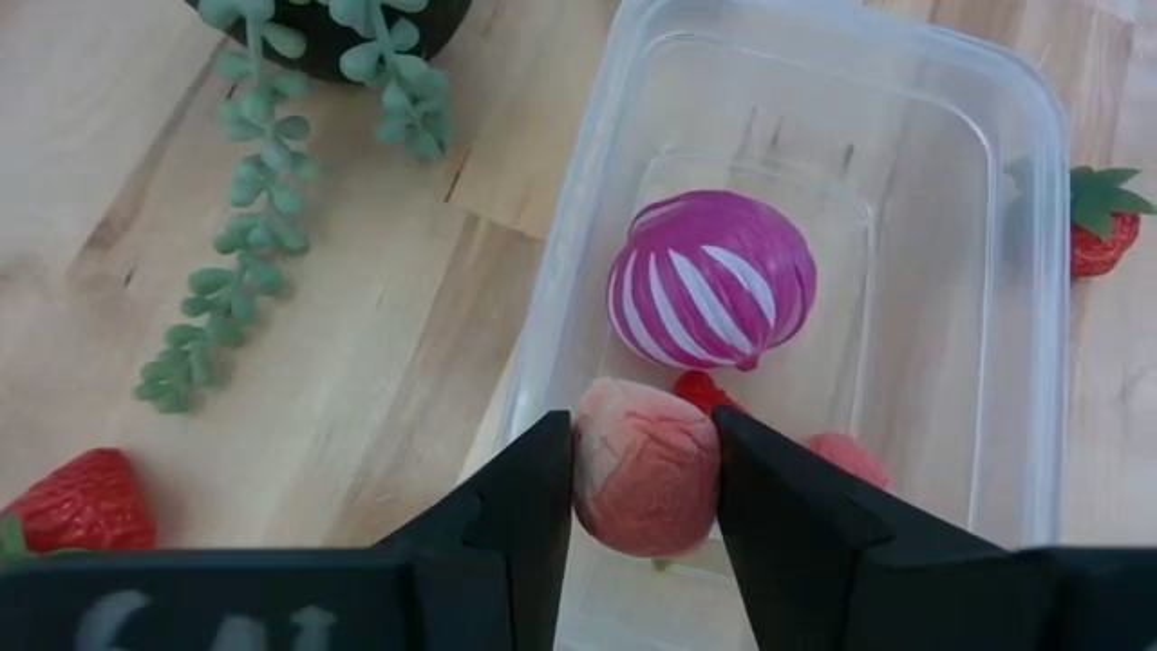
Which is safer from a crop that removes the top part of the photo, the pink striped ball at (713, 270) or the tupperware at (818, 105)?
The pink striped ball
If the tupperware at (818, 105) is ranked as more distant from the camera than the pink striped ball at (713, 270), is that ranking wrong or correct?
Correct
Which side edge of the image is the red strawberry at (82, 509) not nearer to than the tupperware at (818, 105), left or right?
Right
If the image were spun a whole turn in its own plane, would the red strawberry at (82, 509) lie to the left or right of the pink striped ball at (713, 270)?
Left
